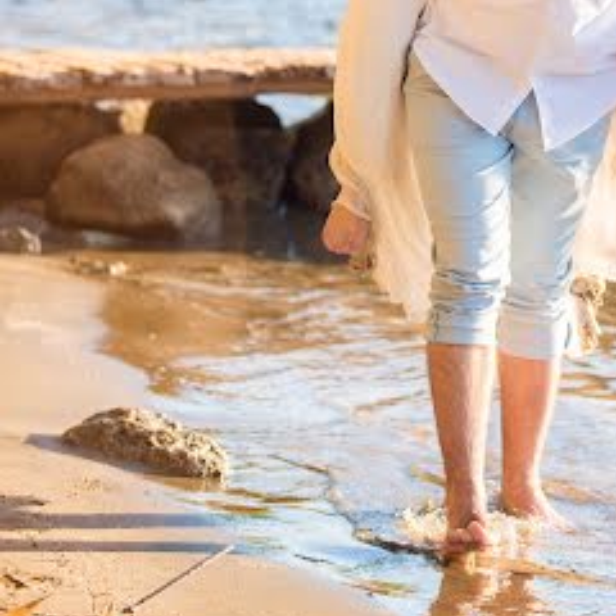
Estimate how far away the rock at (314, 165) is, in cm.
859.4
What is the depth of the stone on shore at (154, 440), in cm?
559.8
